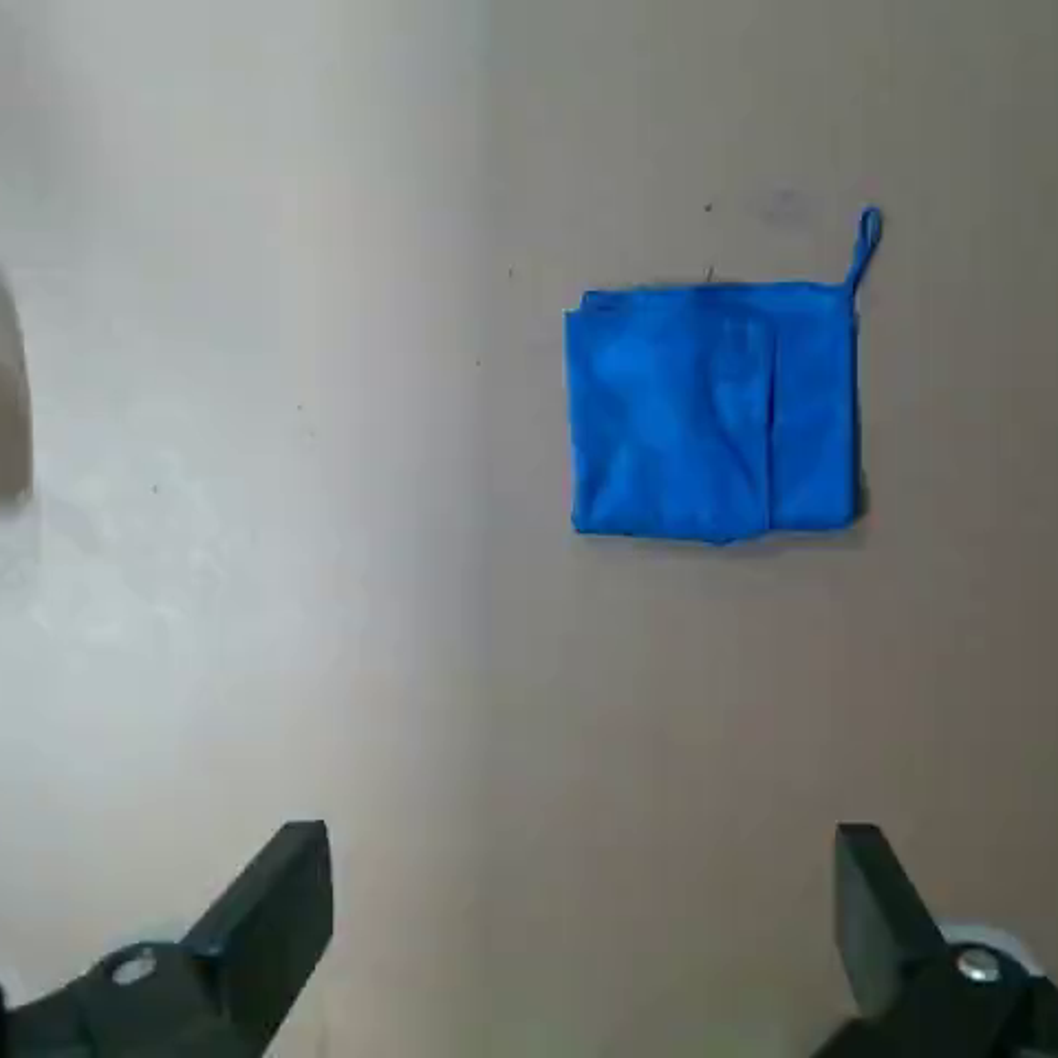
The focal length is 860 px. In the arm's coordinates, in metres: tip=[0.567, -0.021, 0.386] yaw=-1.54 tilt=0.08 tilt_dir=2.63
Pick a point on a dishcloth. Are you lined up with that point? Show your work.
Dishcloth: pixel (710, 417)
Spot straight below the gripper: (648, 512)
Offset right in the image ~ 0.037 m
Offset up in the image ~ 0.057 m
Image right, in the arm's axes = (cos(yaw), sin(yaw)) = (cos(-1.54), sin(-1.54)) = (0.031, -1.000)
Image up, in the arm's axes = (-sin(yaw), cos(yaw)) = (1.000, 0.031)
Move = offset right * image right + offset up * image up = 0.037 * (0.031, -1.000) + 0.057 * (1.000, 0.031) = (0.058, -0.035) m
Goal = tip + move = (0.567, -0.021) + (0.058, -0.035) = (0.625, -0.056) m
Distance to move = sqrt(0.058**2 + (-0.035)**2) = 0.068 m
Lined up (within 0.02 m)? 0.068 >= 0.02, so no
